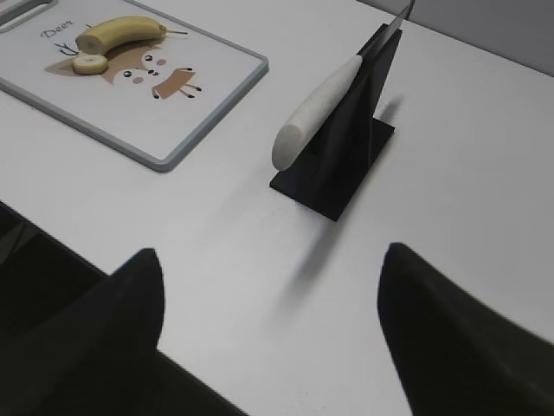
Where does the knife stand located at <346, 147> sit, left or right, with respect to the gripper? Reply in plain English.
Right, I think.

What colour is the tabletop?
White

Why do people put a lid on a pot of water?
A lid keeps the heat in so the water boils faster.

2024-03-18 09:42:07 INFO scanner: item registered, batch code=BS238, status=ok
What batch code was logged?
The logged batch code was BS238.

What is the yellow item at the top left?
It is a banana.

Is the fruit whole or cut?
Cut

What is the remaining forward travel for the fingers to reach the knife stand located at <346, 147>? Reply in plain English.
About 31.0 cm along the axis.

